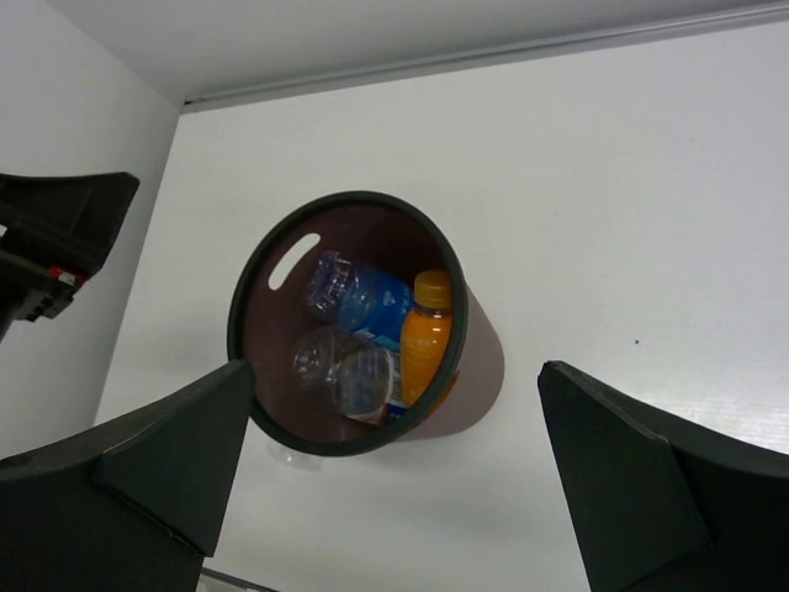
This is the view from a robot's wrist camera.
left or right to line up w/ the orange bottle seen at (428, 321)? right
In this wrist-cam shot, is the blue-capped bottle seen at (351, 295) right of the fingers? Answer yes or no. no
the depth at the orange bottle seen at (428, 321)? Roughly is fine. 39 cm
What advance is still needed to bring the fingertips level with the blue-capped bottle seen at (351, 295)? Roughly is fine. 19 cm
